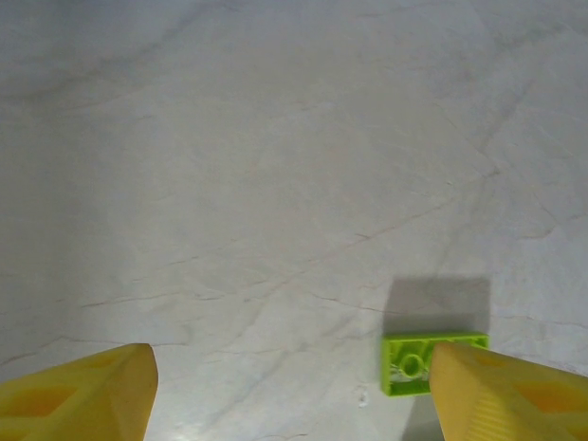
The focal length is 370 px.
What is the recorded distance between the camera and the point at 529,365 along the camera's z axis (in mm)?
75

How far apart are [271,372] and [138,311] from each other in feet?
0.252

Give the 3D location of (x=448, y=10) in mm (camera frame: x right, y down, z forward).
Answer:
(95, -129, 229)

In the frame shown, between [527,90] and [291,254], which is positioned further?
[527,90]

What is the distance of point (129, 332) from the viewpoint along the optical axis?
7.28 inches

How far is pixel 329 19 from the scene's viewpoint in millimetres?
212

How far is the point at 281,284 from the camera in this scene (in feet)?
0.664

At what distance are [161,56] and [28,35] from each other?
6.2cm

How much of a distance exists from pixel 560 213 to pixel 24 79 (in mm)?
319

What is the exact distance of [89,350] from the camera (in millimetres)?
181

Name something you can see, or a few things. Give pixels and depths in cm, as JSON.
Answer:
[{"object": "bare table", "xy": [276, 184], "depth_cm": 20.3}]

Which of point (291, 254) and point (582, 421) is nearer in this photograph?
point (582, 421)

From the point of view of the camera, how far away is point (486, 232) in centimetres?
23.2

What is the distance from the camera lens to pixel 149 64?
0.623 feet

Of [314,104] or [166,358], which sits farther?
[314,104]

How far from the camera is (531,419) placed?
0.058 meters

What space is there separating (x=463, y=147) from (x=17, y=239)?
249mm

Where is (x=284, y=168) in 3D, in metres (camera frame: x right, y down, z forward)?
(-0.005, -0.029, 0.204)
